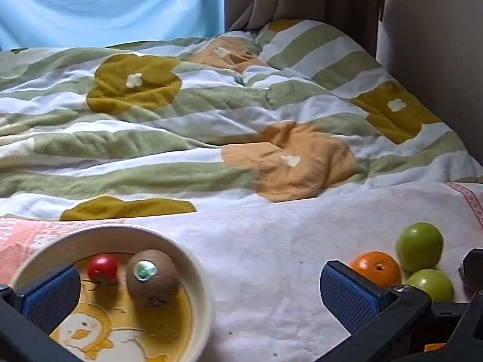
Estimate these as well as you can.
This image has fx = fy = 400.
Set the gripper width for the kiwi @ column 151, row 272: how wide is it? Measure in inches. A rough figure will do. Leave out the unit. 2
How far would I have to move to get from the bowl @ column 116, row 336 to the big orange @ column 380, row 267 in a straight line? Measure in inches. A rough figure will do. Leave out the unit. 10
